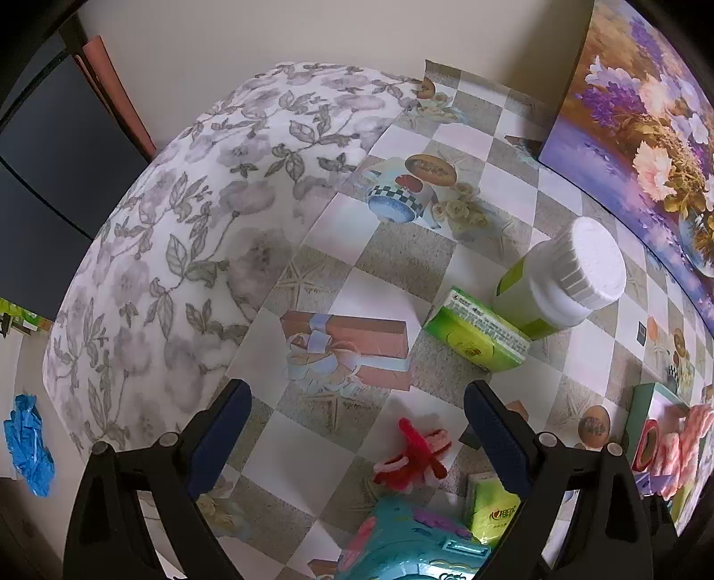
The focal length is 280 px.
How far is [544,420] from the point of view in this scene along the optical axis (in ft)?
0.546

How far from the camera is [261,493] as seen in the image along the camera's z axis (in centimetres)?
16.0

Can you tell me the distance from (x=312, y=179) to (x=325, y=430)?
21.9 cm

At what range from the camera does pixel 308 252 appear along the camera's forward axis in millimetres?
215

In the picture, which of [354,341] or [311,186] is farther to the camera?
[311,186]

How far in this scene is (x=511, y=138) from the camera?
0.852ft

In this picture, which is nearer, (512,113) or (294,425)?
(294,425)

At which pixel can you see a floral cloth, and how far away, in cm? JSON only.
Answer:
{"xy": [178, 223], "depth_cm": 23.5}

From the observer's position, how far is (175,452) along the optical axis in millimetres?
60

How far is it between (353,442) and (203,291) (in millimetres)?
172

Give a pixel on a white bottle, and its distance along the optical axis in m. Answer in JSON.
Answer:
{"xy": [562, 281], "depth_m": 0.111}

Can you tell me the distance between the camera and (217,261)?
21.8 cm

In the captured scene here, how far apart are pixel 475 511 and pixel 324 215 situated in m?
0.259

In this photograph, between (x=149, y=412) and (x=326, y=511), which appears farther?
(x=149, y=412)

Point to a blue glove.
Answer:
(28,446)

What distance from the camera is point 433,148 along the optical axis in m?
0.249

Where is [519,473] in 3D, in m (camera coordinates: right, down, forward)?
(0.049, 0.050, 0.060)

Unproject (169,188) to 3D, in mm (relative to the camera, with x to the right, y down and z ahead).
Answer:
(-227, -144, 254)

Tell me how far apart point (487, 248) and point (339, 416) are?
0.590ft

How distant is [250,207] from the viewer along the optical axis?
234mm
